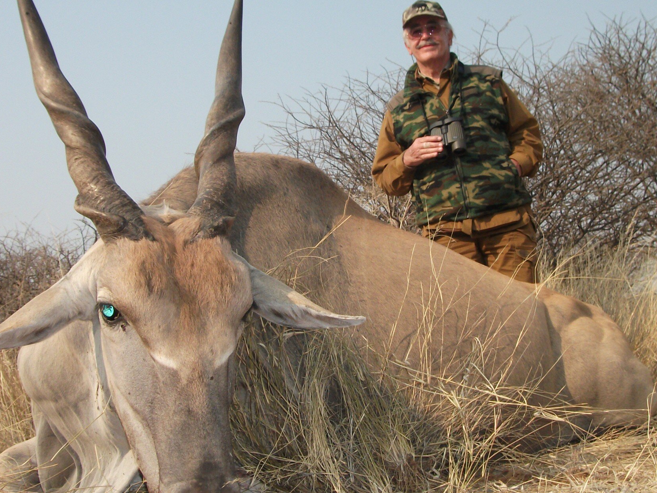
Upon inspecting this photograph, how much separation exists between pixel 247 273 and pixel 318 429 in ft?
2.59

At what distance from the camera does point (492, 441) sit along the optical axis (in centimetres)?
390

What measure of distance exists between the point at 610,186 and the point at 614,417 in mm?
4166

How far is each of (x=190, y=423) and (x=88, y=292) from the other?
0.63 meters

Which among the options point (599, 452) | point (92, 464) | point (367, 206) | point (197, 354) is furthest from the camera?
point (367, 206)

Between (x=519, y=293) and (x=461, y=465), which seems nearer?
(x=461, y=465)

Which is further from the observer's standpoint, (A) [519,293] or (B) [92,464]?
(A) [519,293]

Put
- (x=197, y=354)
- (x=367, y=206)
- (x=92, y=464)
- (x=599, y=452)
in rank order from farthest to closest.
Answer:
(x=367, y=206), (x=599, y=452), (x=92, y=464), (x=197, y=354)

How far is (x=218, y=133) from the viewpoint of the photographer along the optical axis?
368 centimetres

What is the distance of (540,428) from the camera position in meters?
4.13

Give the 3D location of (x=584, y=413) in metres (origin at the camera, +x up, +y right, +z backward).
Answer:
(-0.81, 1.25, -4.40)

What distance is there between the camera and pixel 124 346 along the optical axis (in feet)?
9.75

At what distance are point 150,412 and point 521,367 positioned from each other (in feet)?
7.22

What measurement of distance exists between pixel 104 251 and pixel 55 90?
0.73m

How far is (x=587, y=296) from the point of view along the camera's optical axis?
6915 mm

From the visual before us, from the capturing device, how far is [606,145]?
27.9 ft

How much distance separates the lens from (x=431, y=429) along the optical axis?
392cm

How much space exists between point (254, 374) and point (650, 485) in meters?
1.63

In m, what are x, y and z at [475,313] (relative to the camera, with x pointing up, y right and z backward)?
(-0.34, 0.74, -4.50)

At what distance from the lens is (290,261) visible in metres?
4.12

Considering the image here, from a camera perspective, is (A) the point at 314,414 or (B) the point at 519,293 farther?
(B) the point at 519,293

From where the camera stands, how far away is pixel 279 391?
3.72 m

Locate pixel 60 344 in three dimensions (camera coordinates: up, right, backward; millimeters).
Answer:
(-385, -1056, -3531)
